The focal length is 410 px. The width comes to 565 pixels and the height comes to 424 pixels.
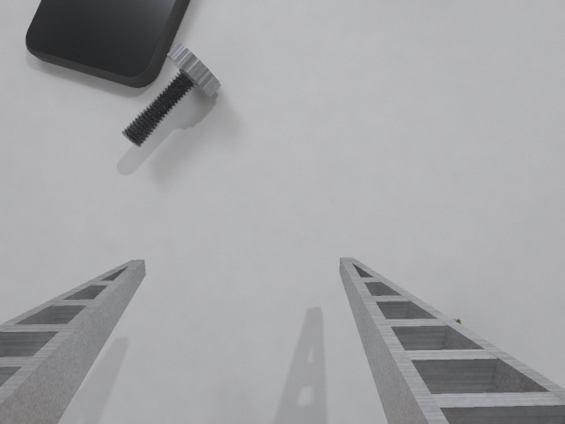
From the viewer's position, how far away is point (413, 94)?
6.40 inches

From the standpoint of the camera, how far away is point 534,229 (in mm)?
145

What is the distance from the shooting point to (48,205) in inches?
7.44

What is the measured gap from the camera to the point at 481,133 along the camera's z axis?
155 millimetres

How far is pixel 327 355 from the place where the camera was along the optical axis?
152mm

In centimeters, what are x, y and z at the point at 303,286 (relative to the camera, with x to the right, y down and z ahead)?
(0.8, 2.9, 15.8)

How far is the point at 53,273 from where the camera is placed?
0.597 ft

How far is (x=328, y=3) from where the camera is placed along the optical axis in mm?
177

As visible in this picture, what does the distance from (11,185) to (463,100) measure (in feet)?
0.676

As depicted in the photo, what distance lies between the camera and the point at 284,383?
153 millimetres

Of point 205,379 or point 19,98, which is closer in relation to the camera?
point 205,379

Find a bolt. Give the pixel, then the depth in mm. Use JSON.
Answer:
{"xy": [173, 93], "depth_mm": 168}

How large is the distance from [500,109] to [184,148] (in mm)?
129

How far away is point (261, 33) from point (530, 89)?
0.366 feet

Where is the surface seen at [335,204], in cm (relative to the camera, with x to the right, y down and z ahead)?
(2.1, -0.3, 16.1)

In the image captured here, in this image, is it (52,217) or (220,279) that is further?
(52,217)

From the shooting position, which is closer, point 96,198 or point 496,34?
point 496,34

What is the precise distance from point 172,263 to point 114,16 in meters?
0.119
